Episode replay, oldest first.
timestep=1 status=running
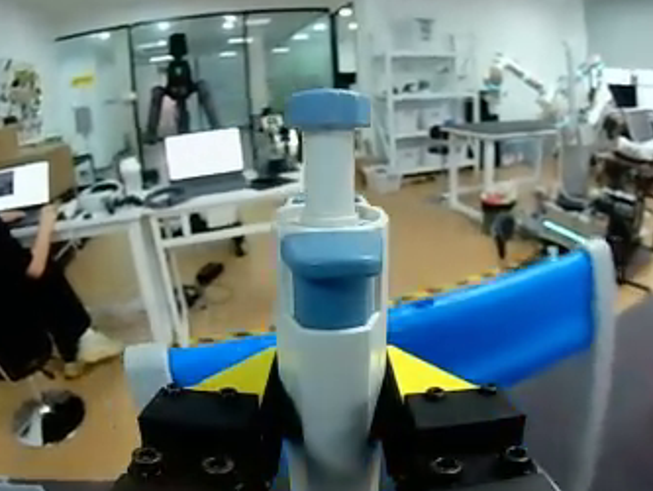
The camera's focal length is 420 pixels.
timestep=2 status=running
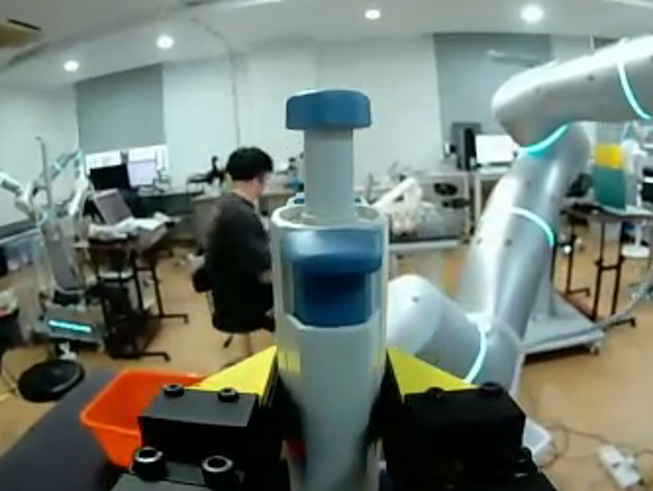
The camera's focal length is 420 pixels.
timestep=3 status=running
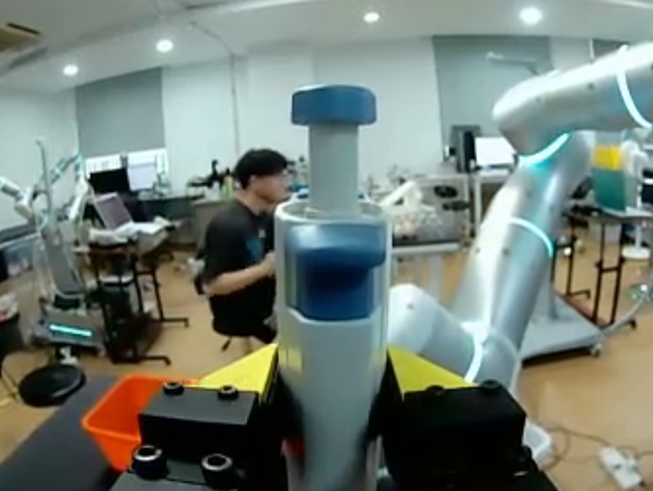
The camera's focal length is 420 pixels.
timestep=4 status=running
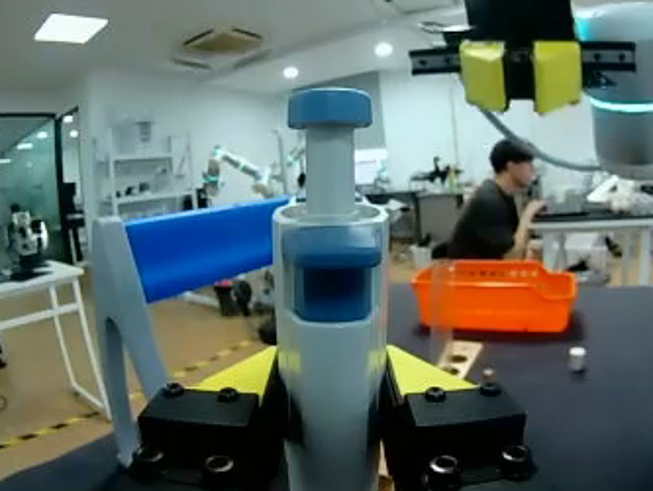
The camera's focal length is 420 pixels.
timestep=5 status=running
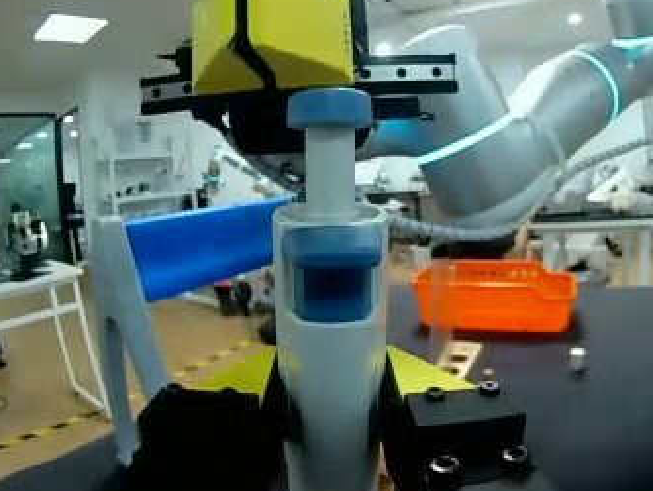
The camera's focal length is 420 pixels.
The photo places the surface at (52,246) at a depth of 4.94 m.
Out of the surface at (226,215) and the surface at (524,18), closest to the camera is the surface at (226,215).
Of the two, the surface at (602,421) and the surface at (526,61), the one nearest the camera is the surface at (602,421).
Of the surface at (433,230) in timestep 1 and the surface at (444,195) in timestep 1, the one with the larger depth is the surface at (444,195) in timestep 1.
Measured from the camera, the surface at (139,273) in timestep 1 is 1.62 m away.
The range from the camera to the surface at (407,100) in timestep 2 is 4.96 m.
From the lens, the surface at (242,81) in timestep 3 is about 5.02 m away.
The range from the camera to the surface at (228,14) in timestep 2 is 3.51 m.
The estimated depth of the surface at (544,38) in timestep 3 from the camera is 4.62 m.
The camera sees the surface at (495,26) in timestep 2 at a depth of 4.35 m.
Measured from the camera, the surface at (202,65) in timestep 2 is 4.98 m away.
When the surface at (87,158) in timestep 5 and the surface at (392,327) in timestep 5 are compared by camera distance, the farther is the surface at (87,158) in timestep 5.
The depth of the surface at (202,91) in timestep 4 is 5.33 m.
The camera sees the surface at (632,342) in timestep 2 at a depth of 1.89 m.
